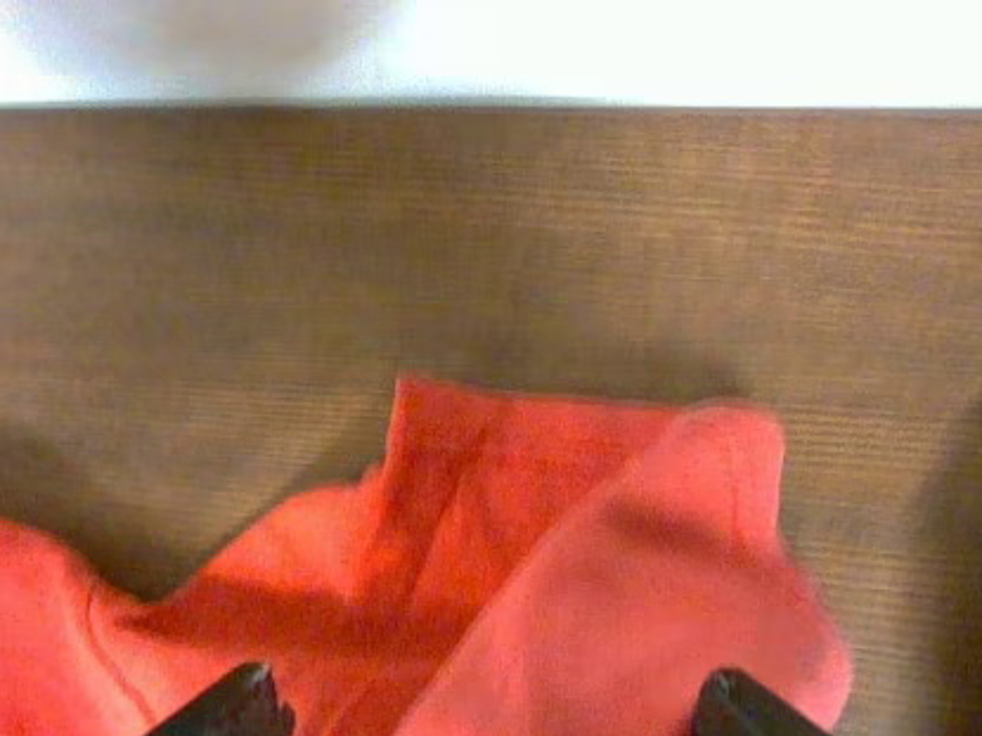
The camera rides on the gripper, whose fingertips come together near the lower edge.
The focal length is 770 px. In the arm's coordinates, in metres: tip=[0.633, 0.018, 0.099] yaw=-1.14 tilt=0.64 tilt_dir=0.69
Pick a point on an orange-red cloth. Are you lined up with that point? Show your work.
Orange-red cloth: pixel (535, 498)
Going straight down, the gripper lands at: (561, 637)
Gap right in the picture: about -0.006 m
Gap up in the picture: about 0.035 m
Picture right, in the arm's axes = (cos(yaw), sin(yaw)) = (cos(-1.14), sin(-1.14)) = (0.418, -0.909)
Picture up, in the arm's axes = (-sin(yaw), cos(yaw)) = (0.909, 0.418)
Move = gap right * picture right + gap up * picture up = -0.006 * (0.418, -0.909) + 0.035 * (0.909, 0.418) = (0.029, 0.020) m
New position = tip + move = (0.633, 0.018) + (0.029, 0.020) = (0.662, 0.038) m
Length of the move = sqrt(0.029^2 + 0.020^2) = 0.035 m
Lined up (within 0.02 m)? 0.035 >= 0.02, so no
